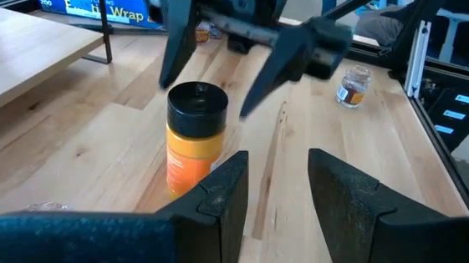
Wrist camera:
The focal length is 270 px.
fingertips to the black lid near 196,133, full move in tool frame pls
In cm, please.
Move the gripper 5 cm to the left, 2 cm down and 8 cm forward.
